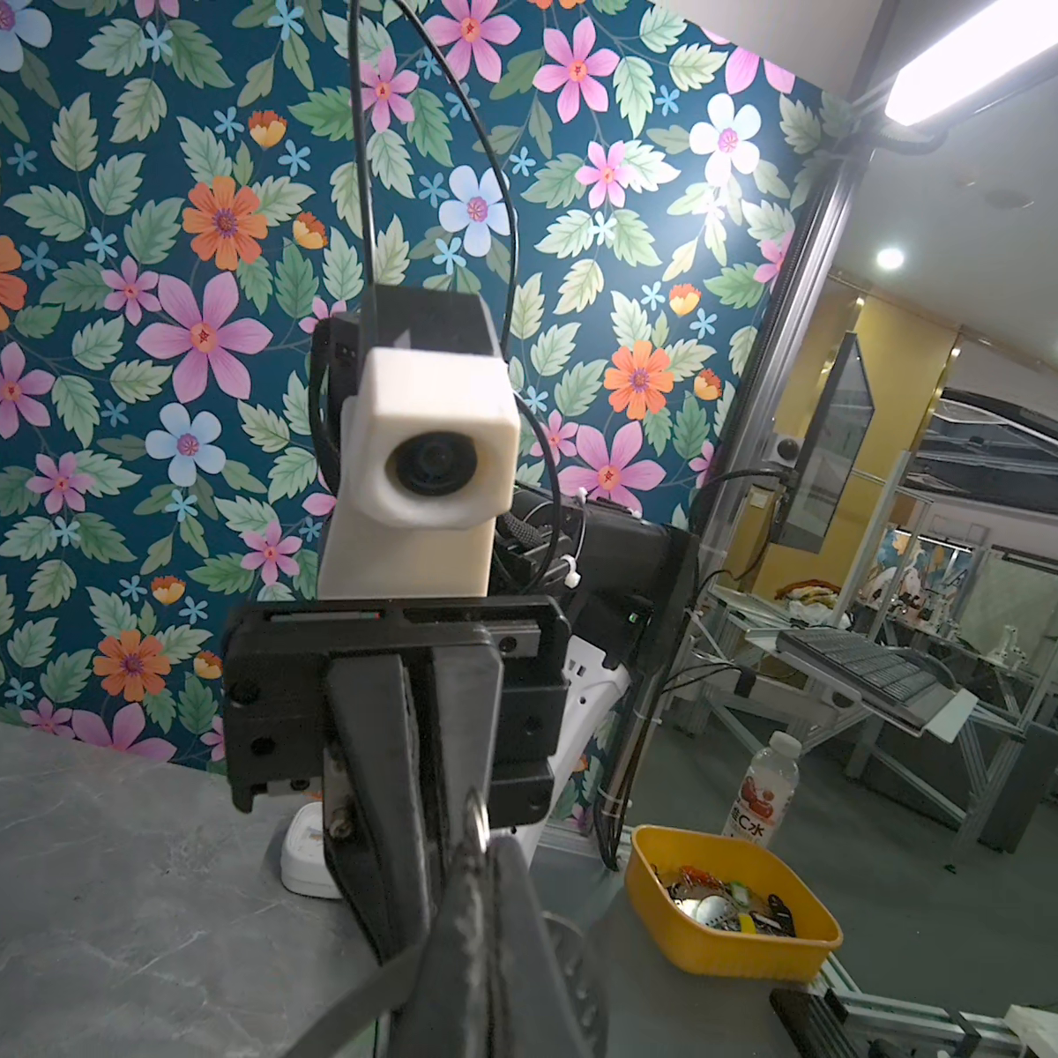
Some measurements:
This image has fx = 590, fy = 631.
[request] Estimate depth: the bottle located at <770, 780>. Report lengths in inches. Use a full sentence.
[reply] The estimated depth of the bottle located at <770, 780> from the camera is 34 in.
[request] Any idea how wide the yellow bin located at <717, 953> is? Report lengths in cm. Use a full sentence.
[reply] The true width of the yellow bin located at <717, 953> is 26 cm.
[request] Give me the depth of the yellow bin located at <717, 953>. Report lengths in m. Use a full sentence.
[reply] In camera coordinates, the yellow bin located at <717, 953> has a depth of 0.63 m.
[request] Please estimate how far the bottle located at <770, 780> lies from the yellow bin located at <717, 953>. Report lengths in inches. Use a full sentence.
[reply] As the crow flies, the bottle located at <770, 780> to the yellow bin located at <717, 953> is 11 in.
